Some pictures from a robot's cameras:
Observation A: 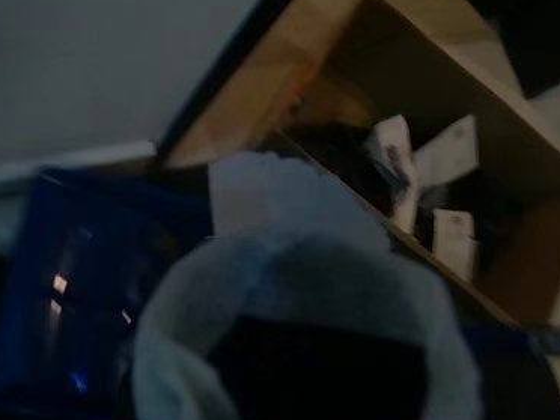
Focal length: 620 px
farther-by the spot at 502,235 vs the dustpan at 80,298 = 310 mm
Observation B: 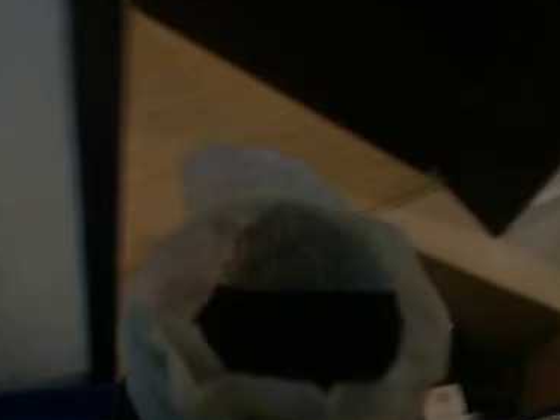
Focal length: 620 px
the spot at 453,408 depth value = 773 mm
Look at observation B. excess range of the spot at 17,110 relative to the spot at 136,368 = 231 mm
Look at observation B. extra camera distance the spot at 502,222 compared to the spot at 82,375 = 347 mm
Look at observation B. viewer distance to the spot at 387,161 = 1115 mm
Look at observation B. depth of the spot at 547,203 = 1048 mm
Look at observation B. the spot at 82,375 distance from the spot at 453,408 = 445 mm
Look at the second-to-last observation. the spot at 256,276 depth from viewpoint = 107 mm
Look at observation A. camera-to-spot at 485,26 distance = 1112 mm
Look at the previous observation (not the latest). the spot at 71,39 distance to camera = 410 mm
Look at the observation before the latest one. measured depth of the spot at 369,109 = 915 mm
